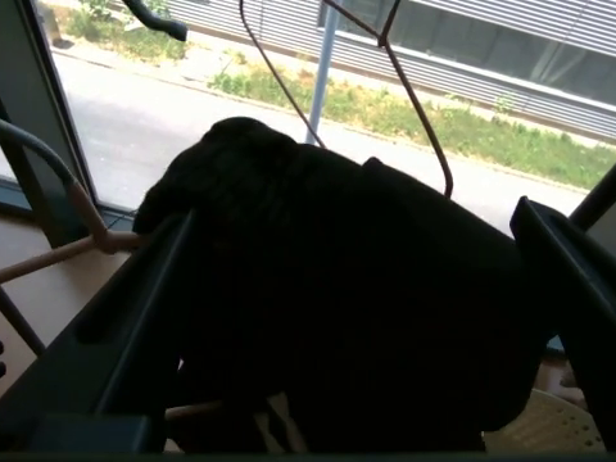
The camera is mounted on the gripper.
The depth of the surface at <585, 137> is 1110 mm.
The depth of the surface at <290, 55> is 1127 mm.
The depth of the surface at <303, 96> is 1207 mm.
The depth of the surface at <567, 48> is 956 mm.
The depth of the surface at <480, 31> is 975 mm.
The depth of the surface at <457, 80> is 1083 mm.
